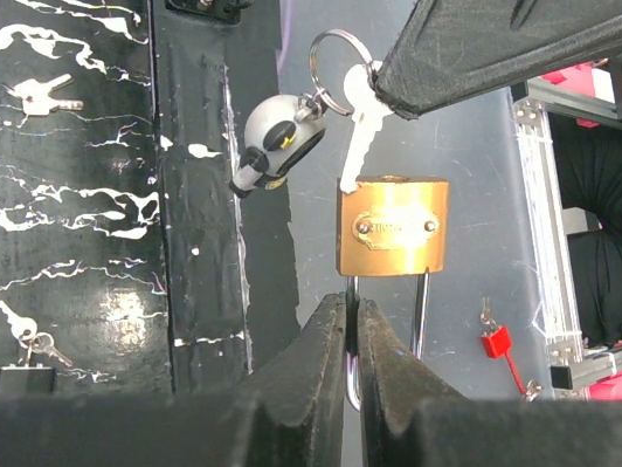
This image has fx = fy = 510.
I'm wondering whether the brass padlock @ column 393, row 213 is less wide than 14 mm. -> no
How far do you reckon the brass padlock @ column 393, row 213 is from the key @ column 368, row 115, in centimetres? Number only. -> 2.6
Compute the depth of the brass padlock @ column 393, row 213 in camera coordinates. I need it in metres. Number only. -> 0.131
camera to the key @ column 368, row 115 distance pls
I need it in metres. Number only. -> 0.128
